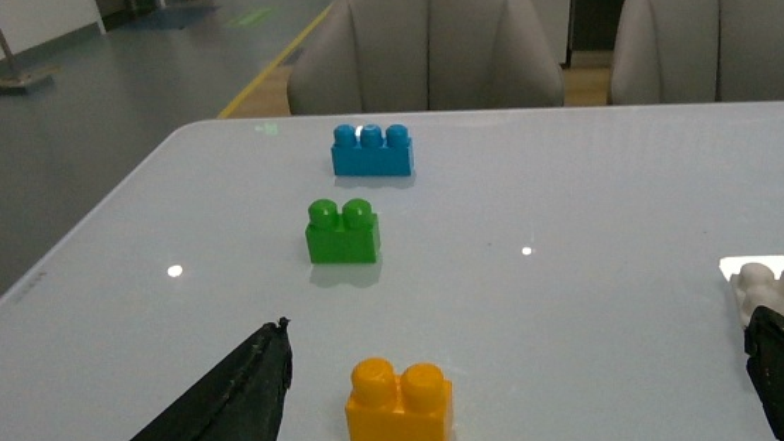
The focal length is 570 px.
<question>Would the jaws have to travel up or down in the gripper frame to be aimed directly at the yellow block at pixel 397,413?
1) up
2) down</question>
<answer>2)</answer>
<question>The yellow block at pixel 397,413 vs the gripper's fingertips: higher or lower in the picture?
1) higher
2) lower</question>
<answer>2)</answer>
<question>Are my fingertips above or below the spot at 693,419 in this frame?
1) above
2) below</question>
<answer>1)</answer>
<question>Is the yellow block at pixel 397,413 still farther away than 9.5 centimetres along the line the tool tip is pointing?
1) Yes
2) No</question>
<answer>1)</answer>
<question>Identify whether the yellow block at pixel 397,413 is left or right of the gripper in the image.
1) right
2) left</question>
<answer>2)</answer>
